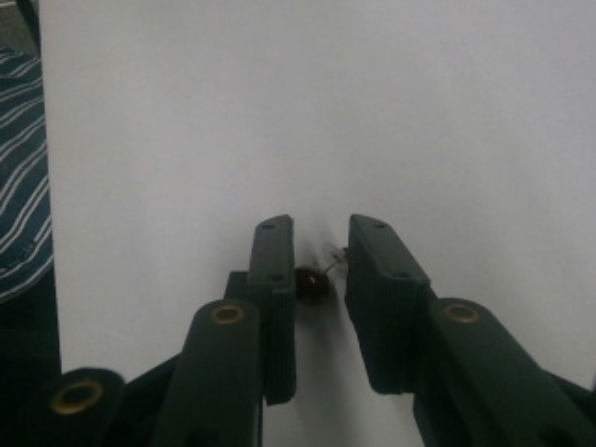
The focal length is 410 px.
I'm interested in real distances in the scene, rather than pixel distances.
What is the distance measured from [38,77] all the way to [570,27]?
26.1cm

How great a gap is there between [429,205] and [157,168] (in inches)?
3.21

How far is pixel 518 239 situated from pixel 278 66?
0.091 m

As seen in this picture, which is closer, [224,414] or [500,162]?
[224,414]

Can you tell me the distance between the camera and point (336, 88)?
13.2 centimetres

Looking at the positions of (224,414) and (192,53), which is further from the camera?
(192,53)

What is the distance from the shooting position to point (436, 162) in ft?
0.408

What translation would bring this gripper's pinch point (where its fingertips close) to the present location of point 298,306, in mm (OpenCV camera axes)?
(-3, 12, -13)

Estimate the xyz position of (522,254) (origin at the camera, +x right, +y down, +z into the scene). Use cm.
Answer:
(6.3, 0.9, 11.7)

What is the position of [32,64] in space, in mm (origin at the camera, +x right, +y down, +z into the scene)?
(-158, -95, 230)

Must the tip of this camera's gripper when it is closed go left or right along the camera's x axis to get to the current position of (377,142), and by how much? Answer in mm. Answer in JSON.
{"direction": "right", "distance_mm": 21}

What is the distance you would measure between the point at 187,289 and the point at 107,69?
7.9cm

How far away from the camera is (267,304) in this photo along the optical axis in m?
0.073

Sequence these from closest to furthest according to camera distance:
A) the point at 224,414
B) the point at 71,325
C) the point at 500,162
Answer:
the point at 224,414 → the point at 71,325 → the point at 500,162

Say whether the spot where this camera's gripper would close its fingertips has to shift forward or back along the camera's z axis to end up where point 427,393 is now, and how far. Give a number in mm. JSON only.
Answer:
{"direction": "back", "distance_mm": 43}

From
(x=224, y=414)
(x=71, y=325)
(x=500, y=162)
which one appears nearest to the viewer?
(x=224, y=414)

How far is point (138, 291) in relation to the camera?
0.355 ft

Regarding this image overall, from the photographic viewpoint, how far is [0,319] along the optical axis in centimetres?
13.2

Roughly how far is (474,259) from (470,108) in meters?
0.049

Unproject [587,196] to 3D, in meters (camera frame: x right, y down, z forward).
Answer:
(0.085, -0.008, 0.123)

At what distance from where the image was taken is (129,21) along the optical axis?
0.137 m

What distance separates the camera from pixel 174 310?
0.351 feet

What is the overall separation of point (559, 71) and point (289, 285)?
124 mm

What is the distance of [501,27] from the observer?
0.466 ft

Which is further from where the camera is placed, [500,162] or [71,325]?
[500,162]

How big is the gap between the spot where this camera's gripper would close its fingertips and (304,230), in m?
0.008

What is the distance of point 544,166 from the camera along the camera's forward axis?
4.95 inches
